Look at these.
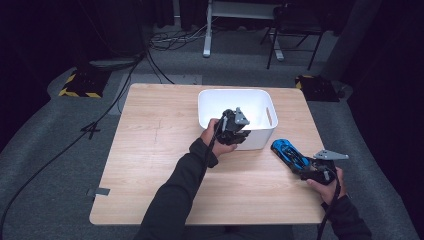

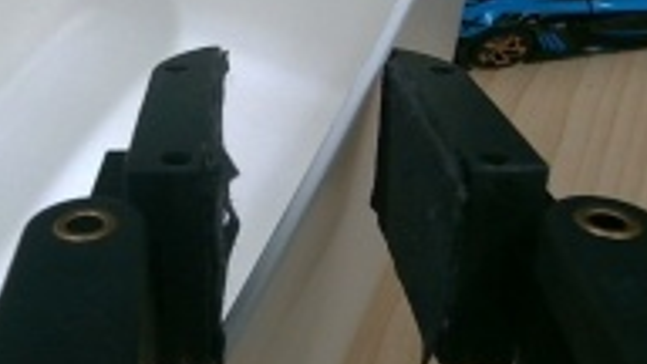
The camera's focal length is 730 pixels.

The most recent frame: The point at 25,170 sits 246 mm from the camera.
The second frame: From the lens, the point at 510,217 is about 81 mm away.
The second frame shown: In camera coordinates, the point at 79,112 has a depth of 256 mm.
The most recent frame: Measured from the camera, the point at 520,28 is 264 mm away.
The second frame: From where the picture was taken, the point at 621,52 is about 282 mm away.
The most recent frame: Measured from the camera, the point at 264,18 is 254 mm away.
